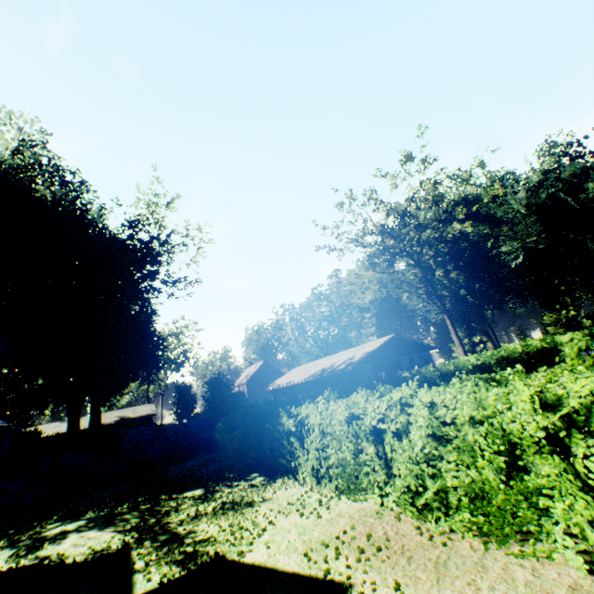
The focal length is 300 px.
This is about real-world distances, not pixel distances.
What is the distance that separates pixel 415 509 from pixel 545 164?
80388mm

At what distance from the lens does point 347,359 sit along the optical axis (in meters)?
29.6

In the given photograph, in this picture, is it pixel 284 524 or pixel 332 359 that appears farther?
pixel 332 359

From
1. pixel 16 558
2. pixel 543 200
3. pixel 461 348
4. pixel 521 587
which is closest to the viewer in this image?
pixel 521 587

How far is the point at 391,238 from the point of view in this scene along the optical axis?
35.2 m

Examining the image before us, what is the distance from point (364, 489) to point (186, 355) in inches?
2612

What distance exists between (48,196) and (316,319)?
1600 inches

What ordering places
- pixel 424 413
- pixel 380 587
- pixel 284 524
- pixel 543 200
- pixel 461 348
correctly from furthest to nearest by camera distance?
1. pixel 543 200
2. pixel 461 348
3. pixel 284 524
4. pixel 424 413
5. pixel 380 587

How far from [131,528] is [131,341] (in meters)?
38.2

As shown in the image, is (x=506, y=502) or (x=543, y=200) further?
(x=543, y=200)

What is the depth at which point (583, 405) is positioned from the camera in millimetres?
3812

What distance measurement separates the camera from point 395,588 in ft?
13.4

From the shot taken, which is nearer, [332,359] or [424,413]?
[424,413]

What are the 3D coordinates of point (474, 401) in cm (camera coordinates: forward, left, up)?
(477, -286, -168)

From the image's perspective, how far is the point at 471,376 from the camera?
6715mm

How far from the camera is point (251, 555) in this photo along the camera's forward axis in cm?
582

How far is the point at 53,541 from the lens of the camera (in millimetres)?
8078

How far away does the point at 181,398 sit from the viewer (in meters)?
43.7

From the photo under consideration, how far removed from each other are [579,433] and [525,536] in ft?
6.82

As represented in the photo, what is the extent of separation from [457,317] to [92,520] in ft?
228

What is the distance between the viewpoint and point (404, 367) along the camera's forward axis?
29375 millimetres

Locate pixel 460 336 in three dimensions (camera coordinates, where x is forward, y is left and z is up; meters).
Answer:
(63.34, -34.94, -8.41)

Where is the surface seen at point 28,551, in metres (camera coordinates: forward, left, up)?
(7.80, 7.06, -6.69)
